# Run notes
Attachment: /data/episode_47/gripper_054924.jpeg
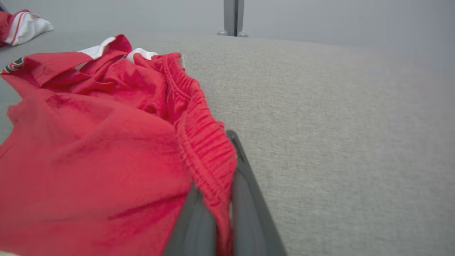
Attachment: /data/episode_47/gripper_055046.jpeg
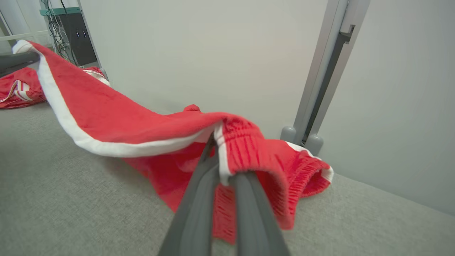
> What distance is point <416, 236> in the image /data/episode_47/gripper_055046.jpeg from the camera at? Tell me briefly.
It's roughly 14.6 centimeters from the lens.
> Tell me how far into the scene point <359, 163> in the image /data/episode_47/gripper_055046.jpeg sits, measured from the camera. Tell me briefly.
36.4 centimeters.
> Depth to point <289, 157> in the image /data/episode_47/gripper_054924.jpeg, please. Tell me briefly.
Roughly 16.4 centimeters from the viewpoint.
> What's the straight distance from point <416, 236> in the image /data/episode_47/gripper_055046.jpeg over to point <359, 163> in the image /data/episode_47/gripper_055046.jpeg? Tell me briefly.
Approximately 24.4 centimeters.
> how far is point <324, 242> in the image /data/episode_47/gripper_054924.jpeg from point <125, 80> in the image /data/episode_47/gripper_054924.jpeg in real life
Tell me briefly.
Estimated: 24.4 centimeters.
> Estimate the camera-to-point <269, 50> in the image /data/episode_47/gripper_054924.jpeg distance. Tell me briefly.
The depth is 29.3 centimeters.
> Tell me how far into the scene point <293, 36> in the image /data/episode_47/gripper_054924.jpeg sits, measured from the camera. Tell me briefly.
Its depth is about 55.9 centimeters.
